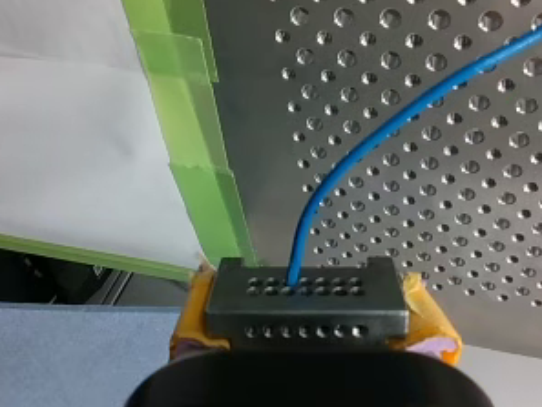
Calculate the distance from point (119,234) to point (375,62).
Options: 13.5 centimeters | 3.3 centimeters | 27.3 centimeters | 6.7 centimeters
27.3 centimeters

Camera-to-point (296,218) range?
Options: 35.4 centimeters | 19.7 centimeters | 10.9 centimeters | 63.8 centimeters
35.4 centimeters

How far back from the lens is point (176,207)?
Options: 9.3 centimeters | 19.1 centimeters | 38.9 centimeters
38.9 centimeters

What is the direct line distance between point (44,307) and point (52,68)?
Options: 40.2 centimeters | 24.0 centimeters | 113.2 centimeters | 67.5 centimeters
24.0 centimeters

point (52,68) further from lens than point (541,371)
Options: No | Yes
No

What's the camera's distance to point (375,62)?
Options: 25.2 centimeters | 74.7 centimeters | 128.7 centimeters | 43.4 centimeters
25.2 centimeters

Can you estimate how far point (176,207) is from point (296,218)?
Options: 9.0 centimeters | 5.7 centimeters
9.0 centimeters

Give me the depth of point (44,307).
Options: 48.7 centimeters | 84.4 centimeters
48.7 centimeters

